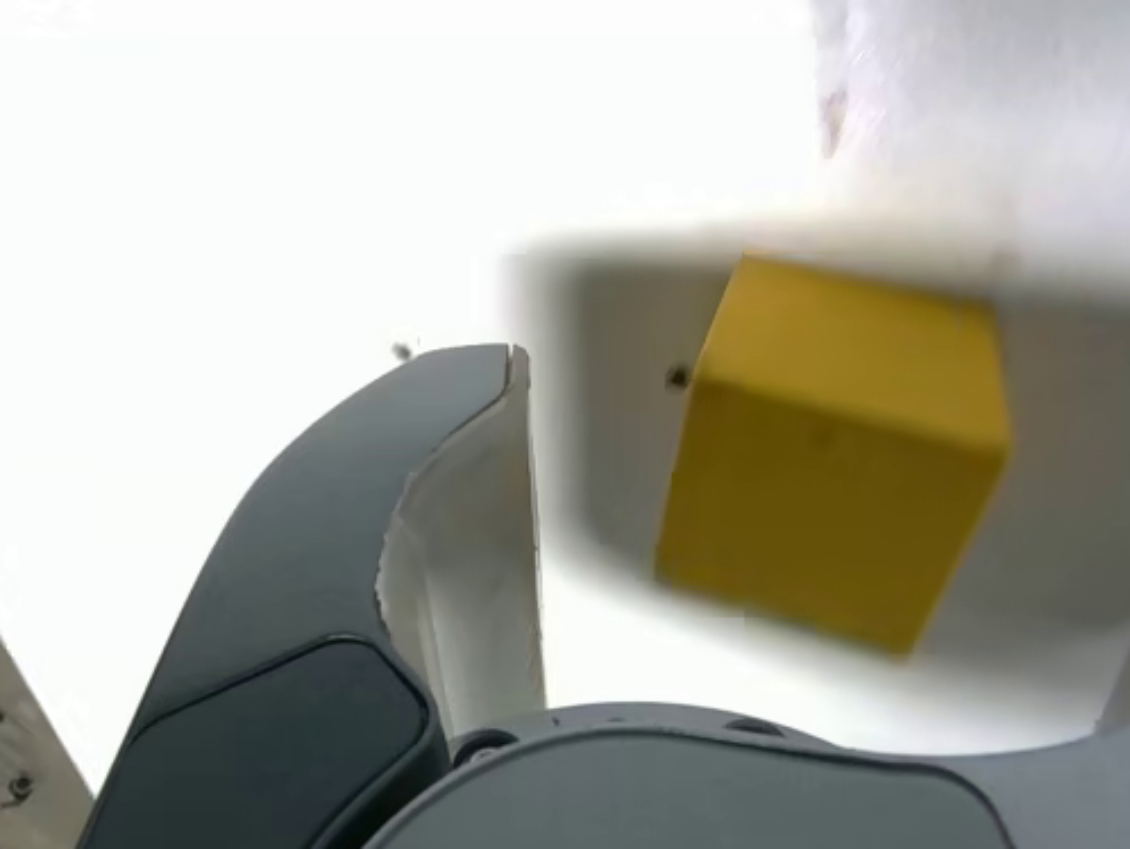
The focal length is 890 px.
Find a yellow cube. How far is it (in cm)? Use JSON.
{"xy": [847, 430], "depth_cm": 11.4}
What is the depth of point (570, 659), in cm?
22.1
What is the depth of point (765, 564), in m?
0.128
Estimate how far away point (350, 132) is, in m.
0.161
